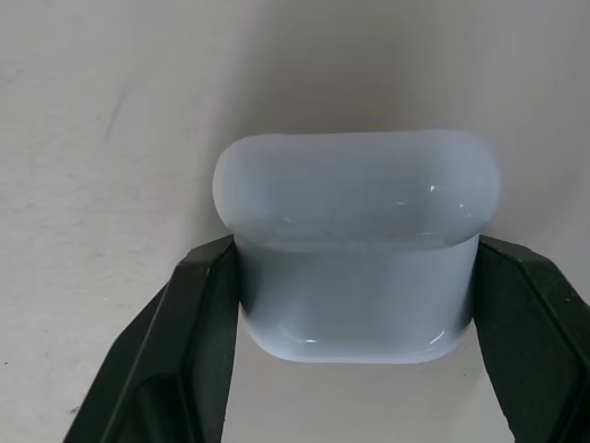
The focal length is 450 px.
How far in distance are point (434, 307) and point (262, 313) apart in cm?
3.4

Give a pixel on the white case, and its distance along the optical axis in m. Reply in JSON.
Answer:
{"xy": [357, 250], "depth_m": 0.081}

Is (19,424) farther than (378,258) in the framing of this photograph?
Yes

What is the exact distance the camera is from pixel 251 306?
92 mm

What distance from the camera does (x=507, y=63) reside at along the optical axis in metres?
0.089

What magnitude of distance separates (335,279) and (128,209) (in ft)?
0.166

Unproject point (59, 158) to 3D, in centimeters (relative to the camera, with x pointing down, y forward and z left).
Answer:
(-1.4, 10.0, 5.3)

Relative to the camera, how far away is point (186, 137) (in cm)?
9.6

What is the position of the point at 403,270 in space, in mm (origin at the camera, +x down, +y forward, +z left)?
(9, 82, -20)

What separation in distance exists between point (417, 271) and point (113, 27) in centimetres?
7.9

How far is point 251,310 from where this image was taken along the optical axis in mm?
93

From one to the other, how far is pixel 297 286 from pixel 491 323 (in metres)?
0.038

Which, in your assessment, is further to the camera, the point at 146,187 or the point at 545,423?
the point at 146,187

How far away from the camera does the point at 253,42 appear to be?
0.298 feet

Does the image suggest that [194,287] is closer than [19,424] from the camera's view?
Yes

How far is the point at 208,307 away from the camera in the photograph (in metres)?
0.070

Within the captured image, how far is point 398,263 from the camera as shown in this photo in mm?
82

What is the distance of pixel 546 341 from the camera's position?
6.5 cm
